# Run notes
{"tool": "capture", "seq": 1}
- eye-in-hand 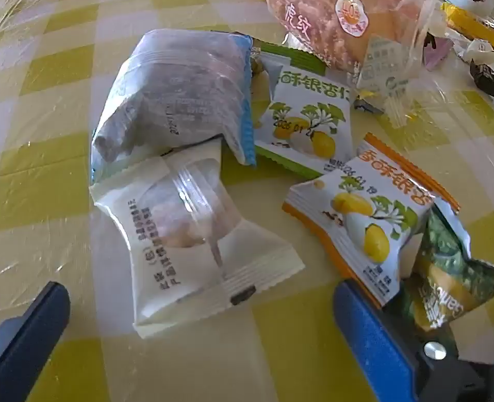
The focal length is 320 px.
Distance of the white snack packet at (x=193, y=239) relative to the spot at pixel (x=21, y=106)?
6.5 inches

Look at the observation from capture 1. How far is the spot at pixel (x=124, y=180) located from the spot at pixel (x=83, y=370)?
3.2 inches

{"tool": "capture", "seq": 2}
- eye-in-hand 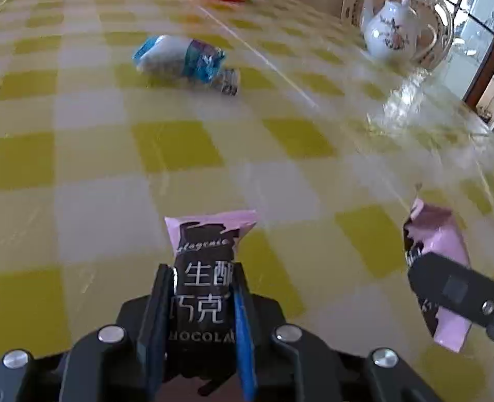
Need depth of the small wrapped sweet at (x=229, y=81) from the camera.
11.5 inches

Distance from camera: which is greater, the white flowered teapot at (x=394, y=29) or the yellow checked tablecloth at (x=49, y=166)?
the white flowered teapot

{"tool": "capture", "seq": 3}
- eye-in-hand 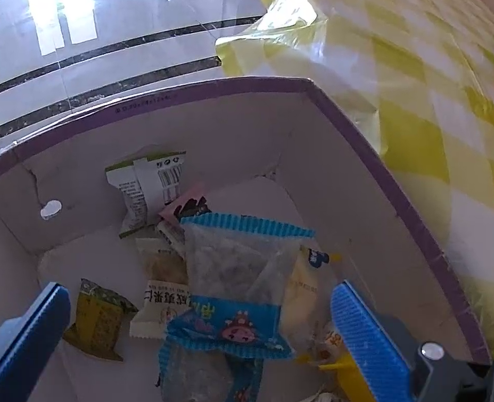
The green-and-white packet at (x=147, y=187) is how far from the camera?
8.9 inches

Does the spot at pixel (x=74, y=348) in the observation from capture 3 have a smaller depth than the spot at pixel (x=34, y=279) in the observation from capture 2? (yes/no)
no

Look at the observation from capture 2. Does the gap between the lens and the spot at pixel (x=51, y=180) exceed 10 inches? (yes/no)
no

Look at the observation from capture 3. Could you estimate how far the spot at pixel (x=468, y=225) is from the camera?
6.8 inches

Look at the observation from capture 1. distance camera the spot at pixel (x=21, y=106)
6.6 inches

